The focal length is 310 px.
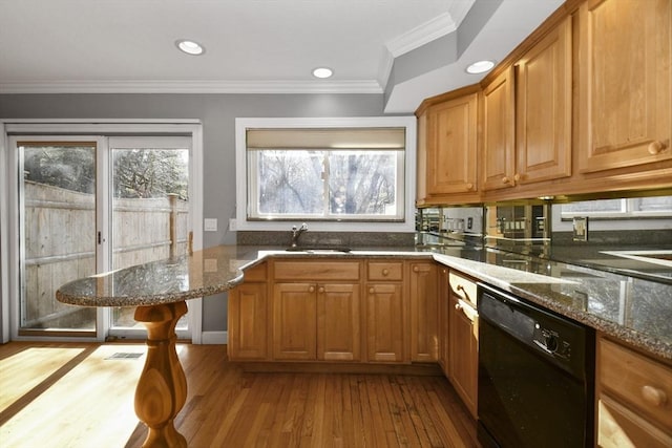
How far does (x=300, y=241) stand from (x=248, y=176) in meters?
0.76

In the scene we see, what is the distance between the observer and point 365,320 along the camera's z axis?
2.21 meters

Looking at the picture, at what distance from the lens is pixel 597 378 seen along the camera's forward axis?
0.85m

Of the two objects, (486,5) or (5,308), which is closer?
(486,5)

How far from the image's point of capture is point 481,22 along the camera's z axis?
5.11ft

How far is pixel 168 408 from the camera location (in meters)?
1.12

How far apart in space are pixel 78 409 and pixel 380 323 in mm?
1929

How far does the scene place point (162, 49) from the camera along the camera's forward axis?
2242 mm

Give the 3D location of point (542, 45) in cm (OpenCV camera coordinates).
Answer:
(103, -89, 155)

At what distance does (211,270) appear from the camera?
1389 millimetres

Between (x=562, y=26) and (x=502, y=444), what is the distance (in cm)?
187

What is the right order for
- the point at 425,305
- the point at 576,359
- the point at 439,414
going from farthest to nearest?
the point at 425,305 → the point at 439,414 → the point at 576,359

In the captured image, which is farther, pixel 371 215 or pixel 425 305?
pixel 371 215

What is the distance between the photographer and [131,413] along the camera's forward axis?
1820 millimetres

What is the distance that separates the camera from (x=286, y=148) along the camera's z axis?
9.20 feet

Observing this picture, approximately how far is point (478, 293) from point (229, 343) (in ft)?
5.61

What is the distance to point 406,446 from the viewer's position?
5.10ft

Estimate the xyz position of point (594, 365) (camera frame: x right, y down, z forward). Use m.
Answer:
(0.72, 0.39, 0.86)

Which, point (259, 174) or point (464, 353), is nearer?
point (464, 353)

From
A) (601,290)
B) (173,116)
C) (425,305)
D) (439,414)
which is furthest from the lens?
(173,116)

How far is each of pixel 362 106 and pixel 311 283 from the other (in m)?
1.62

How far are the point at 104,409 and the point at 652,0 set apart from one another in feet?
10.4

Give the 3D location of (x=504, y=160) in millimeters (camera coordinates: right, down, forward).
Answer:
(1041, -396, 1923)
